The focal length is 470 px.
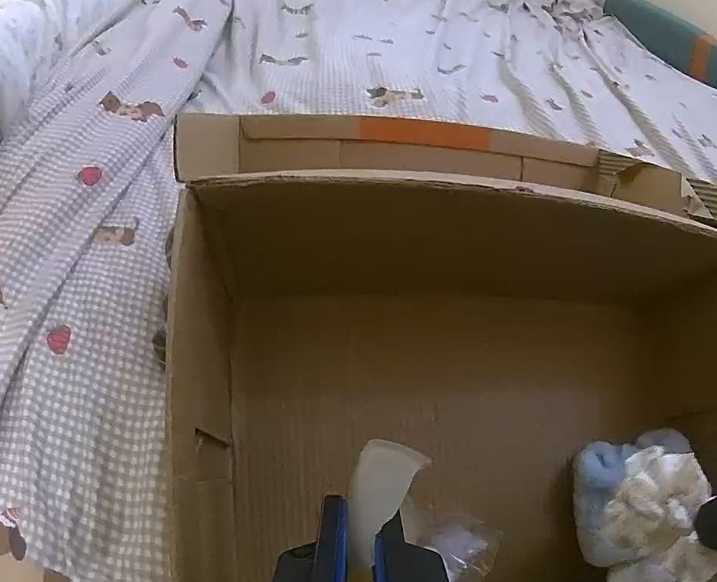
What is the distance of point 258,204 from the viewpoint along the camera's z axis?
0.172 meters

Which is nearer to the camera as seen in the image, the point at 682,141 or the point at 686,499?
the point at 686,499

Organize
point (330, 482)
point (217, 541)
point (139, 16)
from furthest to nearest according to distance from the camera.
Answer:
point (139, 16) → point (330, 482) → point (217, 541)

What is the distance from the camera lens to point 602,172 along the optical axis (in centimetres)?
35.2

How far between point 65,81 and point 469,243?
1.697ft

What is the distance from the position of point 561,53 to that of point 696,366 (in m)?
0.914

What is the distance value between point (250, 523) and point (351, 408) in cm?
7.8

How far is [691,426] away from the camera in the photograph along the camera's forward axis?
9.26 inches

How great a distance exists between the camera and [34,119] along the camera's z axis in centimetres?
39.5

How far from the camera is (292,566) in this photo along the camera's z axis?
8.5 centimetres

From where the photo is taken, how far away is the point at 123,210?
0.386 m

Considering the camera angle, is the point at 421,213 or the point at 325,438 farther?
the point at 325,438

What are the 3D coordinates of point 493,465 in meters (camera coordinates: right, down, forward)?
(0.073, 0.091, 0.232)

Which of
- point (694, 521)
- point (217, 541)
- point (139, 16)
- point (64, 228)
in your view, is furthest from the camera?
point (139, 16)

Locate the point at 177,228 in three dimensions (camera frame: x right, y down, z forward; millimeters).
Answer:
(-61, -23, 151)

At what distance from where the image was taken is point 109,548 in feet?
0.652

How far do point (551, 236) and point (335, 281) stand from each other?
10.9 cm

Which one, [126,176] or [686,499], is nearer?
[686,499]

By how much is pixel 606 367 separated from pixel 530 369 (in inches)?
2.22

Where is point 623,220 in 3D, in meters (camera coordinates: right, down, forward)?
(0.116, -0.036, 0.185)

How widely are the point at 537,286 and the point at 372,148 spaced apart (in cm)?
15.9

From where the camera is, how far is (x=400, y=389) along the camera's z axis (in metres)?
0.243

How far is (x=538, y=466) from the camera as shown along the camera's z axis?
0.767ft
